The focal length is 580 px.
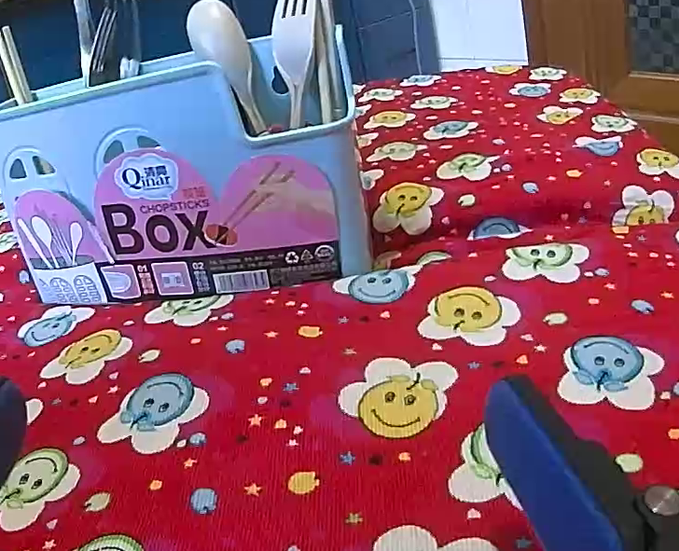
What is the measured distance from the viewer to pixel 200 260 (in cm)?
26.5

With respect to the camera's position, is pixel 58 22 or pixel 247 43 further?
pixel 58 22

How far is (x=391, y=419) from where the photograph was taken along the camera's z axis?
0.183 meters

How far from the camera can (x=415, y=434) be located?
175 millimetres

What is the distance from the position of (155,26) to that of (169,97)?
774 millimetres

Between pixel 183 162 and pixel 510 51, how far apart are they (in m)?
1.493

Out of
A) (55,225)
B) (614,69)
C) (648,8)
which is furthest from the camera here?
(614,69)

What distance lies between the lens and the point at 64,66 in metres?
0.765

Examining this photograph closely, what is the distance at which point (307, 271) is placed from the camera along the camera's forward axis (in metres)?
0.269

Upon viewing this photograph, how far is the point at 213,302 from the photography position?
26.5 cm

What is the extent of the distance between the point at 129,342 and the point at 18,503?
93 millimetres

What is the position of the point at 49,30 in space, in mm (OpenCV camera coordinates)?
(-432, -369, 728)

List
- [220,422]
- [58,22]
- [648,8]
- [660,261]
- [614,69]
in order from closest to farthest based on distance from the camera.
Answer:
[220,422], [660,261], [58,22], [648,8], [614,69]

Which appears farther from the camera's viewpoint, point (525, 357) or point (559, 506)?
point (525, 357)

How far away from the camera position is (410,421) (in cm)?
18.0

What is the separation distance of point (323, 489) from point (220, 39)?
0.215 metres

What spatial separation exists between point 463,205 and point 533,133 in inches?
4.38

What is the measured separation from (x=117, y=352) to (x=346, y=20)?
1.219m

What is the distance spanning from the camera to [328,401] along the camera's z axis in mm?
193

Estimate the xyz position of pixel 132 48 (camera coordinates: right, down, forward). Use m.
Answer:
(-0.109, -0.121, 0.274)

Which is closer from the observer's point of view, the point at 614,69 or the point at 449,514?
the point at 449,514

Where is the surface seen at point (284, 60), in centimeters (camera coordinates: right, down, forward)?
(-2.5, -10.6, 26.8)

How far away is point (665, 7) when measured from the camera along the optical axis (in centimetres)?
116.1
